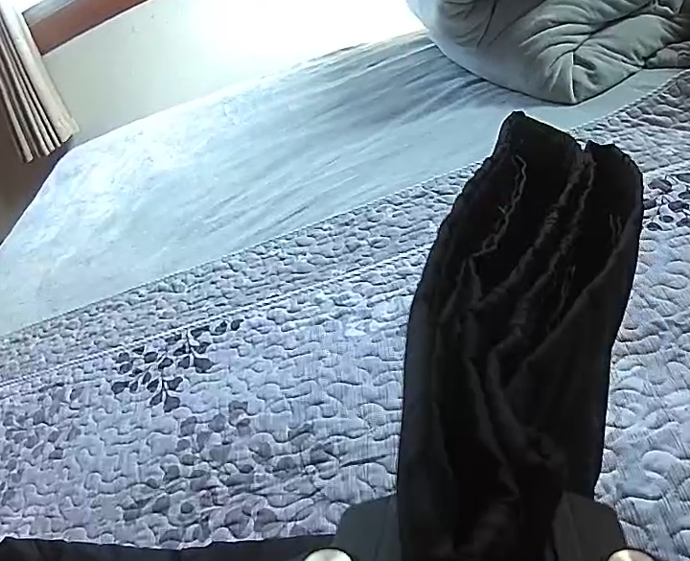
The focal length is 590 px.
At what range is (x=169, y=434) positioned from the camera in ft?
1.757

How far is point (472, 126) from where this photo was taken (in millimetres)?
849

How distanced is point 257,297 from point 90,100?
1726mm

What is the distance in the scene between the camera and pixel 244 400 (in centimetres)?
53.7

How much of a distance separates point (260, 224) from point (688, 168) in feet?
1.893

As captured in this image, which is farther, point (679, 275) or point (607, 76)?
point (607, 76)

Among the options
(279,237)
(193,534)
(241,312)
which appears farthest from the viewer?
(279,237)

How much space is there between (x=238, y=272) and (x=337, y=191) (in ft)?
0.624

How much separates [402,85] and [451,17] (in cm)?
25.4

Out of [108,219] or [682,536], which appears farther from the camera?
[108,219]

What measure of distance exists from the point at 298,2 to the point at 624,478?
1.889 metres

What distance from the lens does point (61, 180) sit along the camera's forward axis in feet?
4.614

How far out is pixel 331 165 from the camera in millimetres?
922

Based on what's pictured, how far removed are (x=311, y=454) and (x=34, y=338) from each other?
0.600 meters

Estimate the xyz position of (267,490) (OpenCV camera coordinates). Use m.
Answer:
(-0.065, 0.161, 0.440)

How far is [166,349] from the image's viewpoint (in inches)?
26.26

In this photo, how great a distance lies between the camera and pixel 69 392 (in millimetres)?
667

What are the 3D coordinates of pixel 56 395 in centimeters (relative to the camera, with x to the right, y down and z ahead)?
(-37.2, 13.5, 67.2)

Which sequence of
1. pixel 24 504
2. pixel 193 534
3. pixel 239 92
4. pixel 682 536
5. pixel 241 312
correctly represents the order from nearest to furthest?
pixel 682 536
pixel 193 534
pixel 24 504
pixel 241 312
pixel 239 92

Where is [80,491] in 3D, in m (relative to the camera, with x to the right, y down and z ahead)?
(-0.273, 0.199, 0.518)

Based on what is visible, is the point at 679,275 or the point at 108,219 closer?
the point at 679,275

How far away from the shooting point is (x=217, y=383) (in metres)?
0.579

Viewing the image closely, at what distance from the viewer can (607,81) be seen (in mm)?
789
